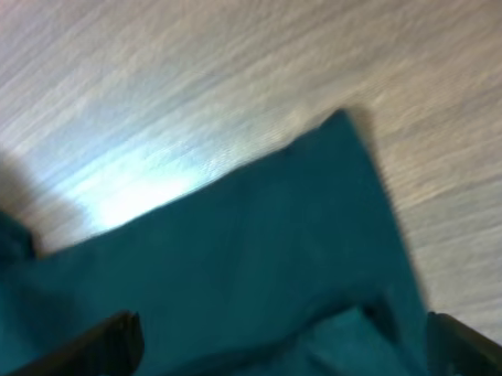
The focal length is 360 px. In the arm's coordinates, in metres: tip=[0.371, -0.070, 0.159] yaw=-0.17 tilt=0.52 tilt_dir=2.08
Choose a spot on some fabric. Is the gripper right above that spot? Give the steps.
Fabric: pixel (259, 274)
Where the gripper would land: (365, 240)
Error right in the image ≈ -0.083 m
Error up in the image ≈ -0.031 m
Image right, in the arm's axes = (cos(yaw), sin(yaw)) = (cos(-0.17), sin(-0.17)) = (0.986, -0.169)
Image up, in the arm's axes = (-sin(yaw), cos(yaw)) = (0.169, 0.986)
Move = error right × image right + error up × image up = -0.083 × (0.986, -0.169) + (-0.031) × (0.169, 0.986) = (-0.087, -0.017) m
Target = tip + move = (0.371, -0.070) + (-0.087, -0.017) = (0.284, -0.087) m
Distance to move = √((-0.087)² + (-0.017)²) = 0.089 m
Lined up (within 0.02 m)? 0.089 ≥ 0.02, so no
